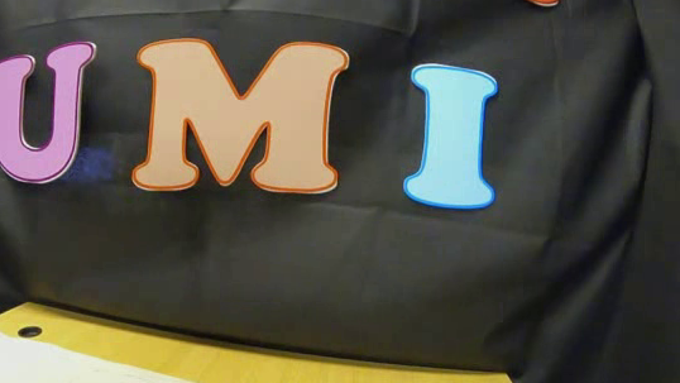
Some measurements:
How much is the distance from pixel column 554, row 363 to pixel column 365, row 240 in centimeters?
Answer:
50.6
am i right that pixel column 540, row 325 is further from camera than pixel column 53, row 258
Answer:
Yes.
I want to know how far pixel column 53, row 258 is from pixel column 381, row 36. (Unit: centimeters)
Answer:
72.7
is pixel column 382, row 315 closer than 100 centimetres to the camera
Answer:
Yes.
